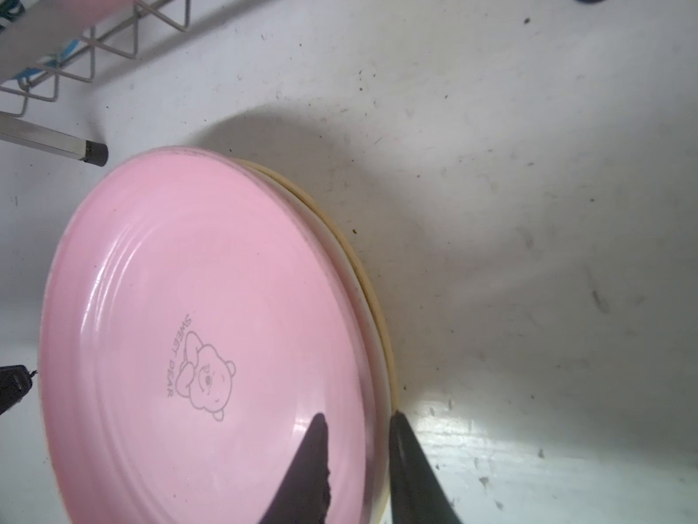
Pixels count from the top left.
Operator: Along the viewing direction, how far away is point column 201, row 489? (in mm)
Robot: 154 mm
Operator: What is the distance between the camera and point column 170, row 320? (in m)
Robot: 0.162 m
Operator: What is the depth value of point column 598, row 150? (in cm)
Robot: 10.2 cm
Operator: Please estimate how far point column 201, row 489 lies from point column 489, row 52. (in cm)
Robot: 23.1 cm
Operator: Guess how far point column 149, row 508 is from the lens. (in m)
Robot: 0.168 m
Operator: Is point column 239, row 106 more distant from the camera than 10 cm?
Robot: yep
